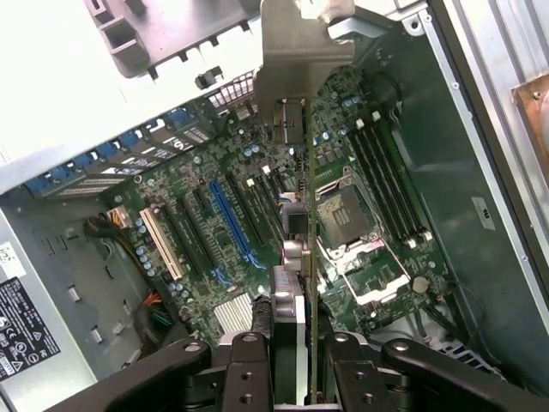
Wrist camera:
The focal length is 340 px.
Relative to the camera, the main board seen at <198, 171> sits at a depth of 38 cm.
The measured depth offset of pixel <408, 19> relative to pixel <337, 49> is 14 cm.
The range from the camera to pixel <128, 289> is 35 cm.
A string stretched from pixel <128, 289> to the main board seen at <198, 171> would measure 15 cm.
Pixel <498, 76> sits 41 cm from the camera.
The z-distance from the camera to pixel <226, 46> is 39 cm.
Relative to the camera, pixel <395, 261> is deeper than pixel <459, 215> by 8 cm.
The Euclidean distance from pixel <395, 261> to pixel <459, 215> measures 10 cm.
